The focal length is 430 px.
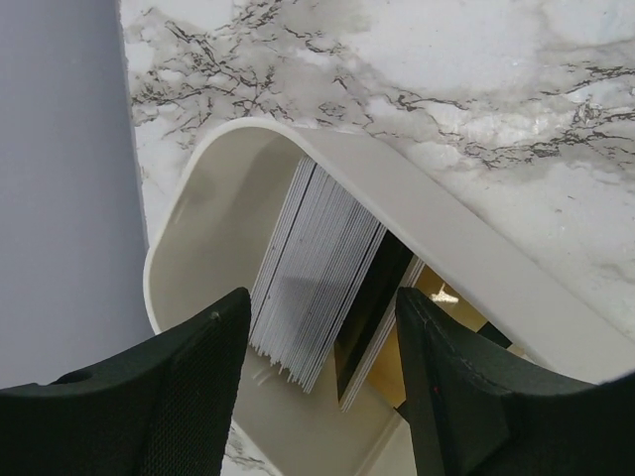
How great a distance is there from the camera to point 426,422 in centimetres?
10.2

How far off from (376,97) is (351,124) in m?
0.017

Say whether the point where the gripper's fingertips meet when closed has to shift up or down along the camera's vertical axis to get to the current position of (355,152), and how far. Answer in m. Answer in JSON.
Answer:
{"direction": "up", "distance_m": 0.052}

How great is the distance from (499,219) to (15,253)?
0.265 m

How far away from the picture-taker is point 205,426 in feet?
0.331

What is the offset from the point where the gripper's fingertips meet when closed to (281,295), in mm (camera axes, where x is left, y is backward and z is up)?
(18, -43, -5)

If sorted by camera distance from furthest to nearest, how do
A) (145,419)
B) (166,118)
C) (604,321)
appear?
(166,118)
(604,321)
(145,419)

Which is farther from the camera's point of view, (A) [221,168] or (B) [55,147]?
(B) [55,147]

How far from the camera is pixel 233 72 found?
0.229 meters

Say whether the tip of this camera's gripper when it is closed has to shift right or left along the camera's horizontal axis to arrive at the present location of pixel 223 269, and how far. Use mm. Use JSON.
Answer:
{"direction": "left", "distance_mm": 43}

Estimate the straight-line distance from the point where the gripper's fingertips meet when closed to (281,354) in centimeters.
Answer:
6.0

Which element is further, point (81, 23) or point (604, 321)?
point (81, 23)

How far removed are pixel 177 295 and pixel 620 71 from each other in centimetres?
18.6

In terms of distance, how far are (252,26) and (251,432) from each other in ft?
0.623

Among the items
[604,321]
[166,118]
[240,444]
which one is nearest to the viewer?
[604,321]

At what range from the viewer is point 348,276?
0.593 ft

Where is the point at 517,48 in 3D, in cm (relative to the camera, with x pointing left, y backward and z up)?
(-7.7, -16.0, 7.3)

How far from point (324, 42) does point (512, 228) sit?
0.391 feet

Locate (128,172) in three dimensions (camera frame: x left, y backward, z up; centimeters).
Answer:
(13.5, -31.6, 4.7)

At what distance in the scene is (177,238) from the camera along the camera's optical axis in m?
0.169

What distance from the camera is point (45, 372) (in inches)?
10.83

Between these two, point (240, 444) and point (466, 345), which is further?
point (240, 444)

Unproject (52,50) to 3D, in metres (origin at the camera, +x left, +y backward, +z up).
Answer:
(0.161, -0.271, 0.114)

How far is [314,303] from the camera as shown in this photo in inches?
7.39

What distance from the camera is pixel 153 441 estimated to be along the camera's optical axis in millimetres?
73

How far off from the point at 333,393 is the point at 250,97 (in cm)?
15.4

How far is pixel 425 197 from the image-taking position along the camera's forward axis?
0.517 feet
